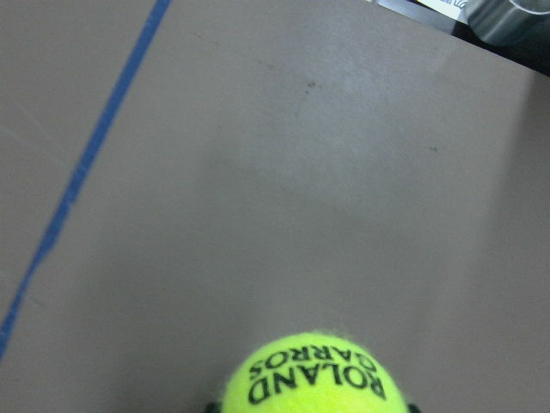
- the surface at (257, 370) range from camera: 13.7 cm
- the tennis ball at (314, 375) range from camera: 12.7 cm
- the surface at (235, 192) range from camera: 29.0 cm
